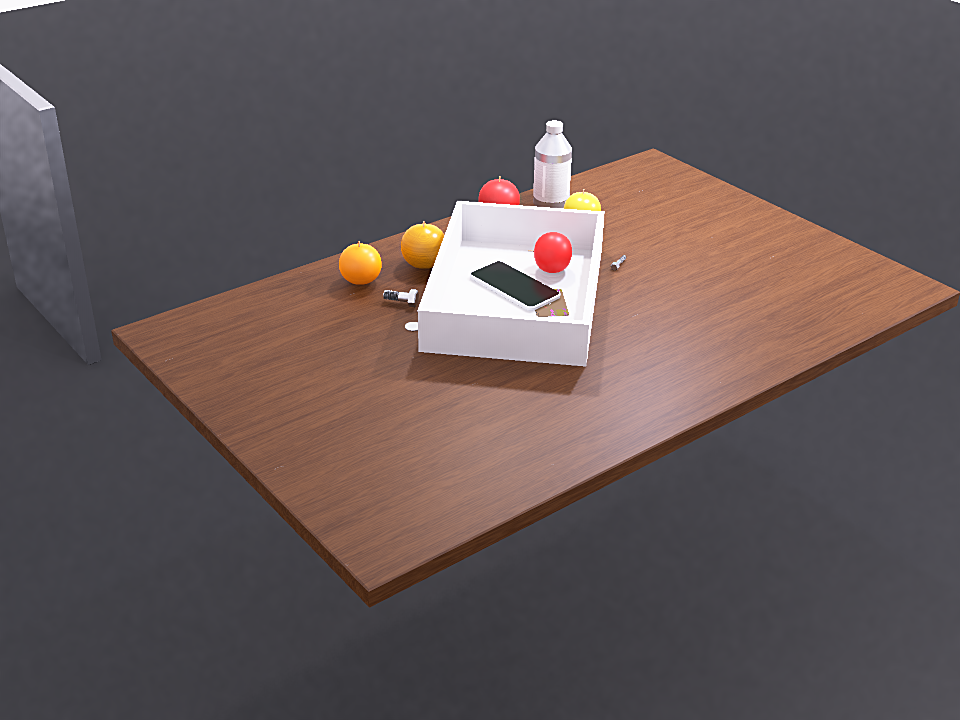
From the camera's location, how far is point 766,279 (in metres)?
2.142

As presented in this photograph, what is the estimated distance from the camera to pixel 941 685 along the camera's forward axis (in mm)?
2500

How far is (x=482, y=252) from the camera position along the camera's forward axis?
7.238ft

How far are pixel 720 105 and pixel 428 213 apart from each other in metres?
1.515

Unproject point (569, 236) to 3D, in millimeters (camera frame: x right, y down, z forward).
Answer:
(158, -218, 2209)

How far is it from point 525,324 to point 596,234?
305mm

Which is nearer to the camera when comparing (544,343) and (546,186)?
(544,343)

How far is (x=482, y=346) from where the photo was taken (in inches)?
75.52

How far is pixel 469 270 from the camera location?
215.1cm

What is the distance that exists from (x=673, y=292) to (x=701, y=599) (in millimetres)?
878

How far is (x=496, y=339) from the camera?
1.908 m

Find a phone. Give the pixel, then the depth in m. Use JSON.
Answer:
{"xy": [515, 285], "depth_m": 2.092}

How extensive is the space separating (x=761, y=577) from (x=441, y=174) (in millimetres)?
2204

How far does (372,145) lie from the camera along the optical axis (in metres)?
4.688

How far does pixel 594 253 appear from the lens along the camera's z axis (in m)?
2.056

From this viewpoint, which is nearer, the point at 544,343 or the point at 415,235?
the point at 544,343

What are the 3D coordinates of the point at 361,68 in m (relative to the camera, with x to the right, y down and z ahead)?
(-0.508, -1.249, 5.365)

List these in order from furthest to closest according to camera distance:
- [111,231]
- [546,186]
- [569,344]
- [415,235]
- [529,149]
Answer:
[529,149]
[111,231]
[546,186]
[415,235]
[569,344]
